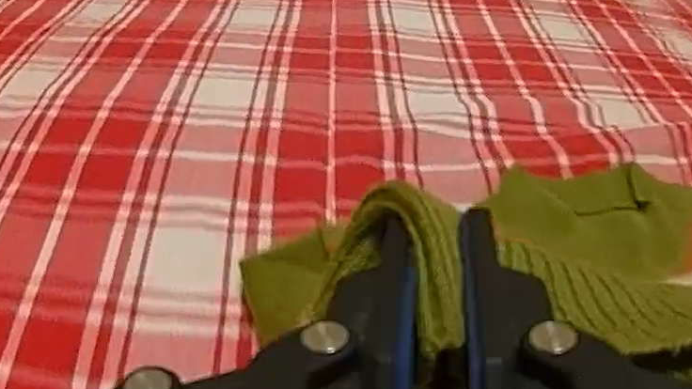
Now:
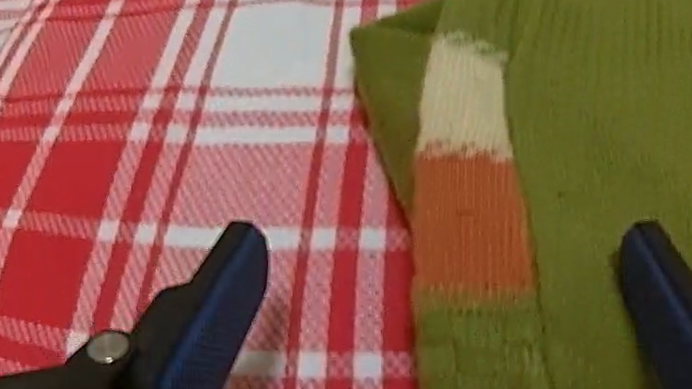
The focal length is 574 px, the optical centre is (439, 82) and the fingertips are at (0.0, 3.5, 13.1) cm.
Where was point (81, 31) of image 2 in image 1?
[37, 226]
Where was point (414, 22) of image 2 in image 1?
[283, 255]
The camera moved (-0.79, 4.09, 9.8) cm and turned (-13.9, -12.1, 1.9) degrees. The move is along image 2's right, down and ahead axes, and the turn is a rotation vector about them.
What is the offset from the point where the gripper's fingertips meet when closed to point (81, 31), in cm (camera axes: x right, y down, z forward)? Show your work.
Same point in image 1: (37, 226)
Lens distortion: too large to triangulate
Depth: about 21.9 cm
Right of the camera: about -15.9 cm
Down from the camera: about -2.3 cm
Offset = (right, down, depth) - fingertips = (-15.9, -2.3, 21.9) - (0.0, 3.5, 13.1) = (-15.9, -5.8, 8.8) cm
Between the fingers? no
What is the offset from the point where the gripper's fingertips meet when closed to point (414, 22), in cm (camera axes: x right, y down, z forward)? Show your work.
Same point in image 1: (283, 255)
Lens distortion: too large to triangulate
Depth: about 19.3 cm
Right of the camera = (x - centre x) * depth / focal length = (414 - 439) * 19.3 / 574 = -0.8 cm
Down from the camera = (y - centre y) * depth / focal length = (22 - 82) * 19.3 / 574 = -2.0 cm
Offset = (right, down, depth) - fingertips = (-0.8, -2.0, 19.3) - (0.0, 3.5, 13.1) = (-0.8, -5.5, 6.2) cm
Between the fingers? no
